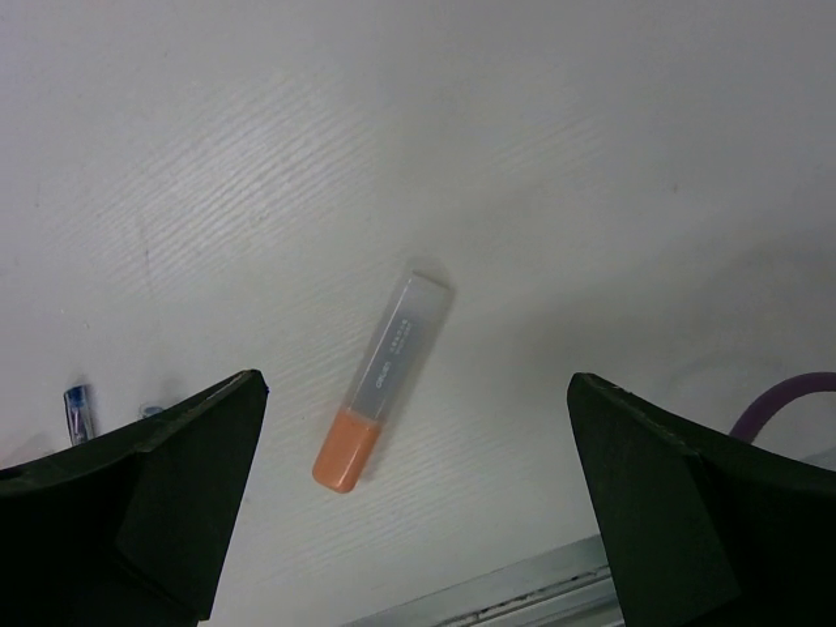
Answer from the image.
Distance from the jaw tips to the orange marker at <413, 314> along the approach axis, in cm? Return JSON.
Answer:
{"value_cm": 8.1}
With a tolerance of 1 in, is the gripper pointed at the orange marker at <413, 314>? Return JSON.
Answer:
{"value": false}
